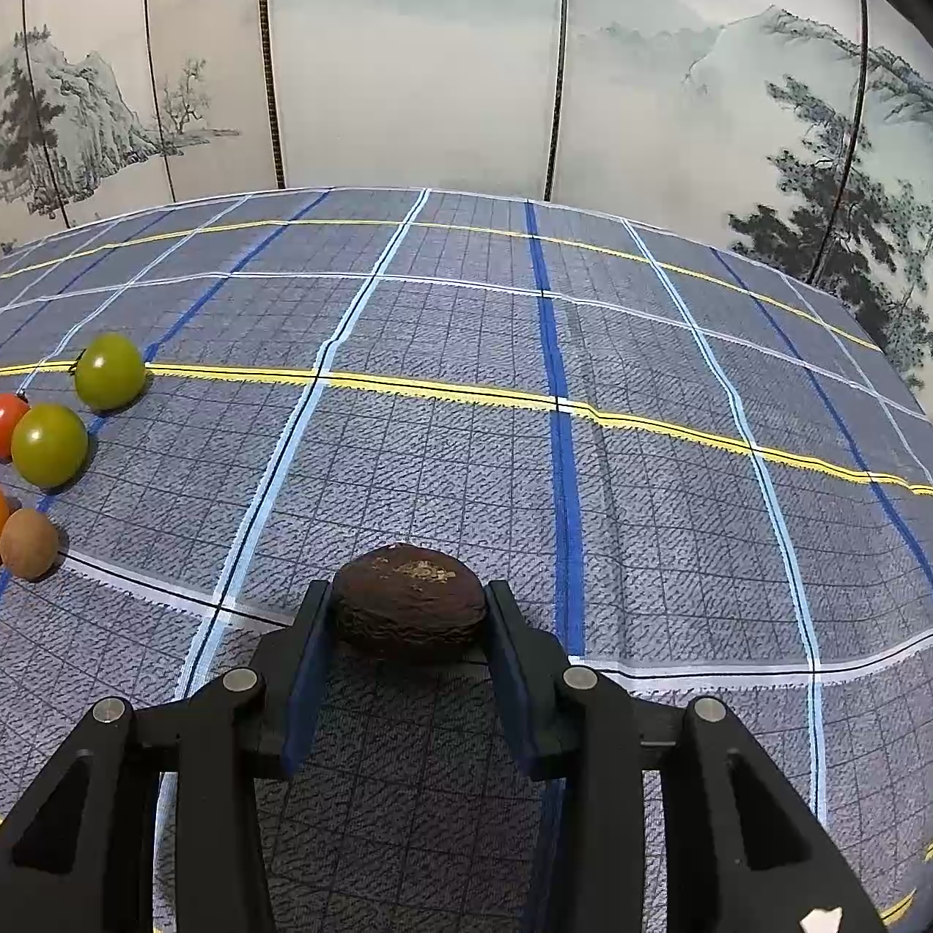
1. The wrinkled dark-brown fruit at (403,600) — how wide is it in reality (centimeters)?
3.7 centimeters
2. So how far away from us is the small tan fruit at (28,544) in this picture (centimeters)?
11.9 centimeters
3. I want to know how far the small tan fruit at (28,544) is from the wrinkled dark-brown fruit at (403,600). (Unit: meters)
0.137 meters
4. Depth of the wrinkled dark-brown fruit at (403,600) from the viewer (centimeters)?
10.3 centimeters
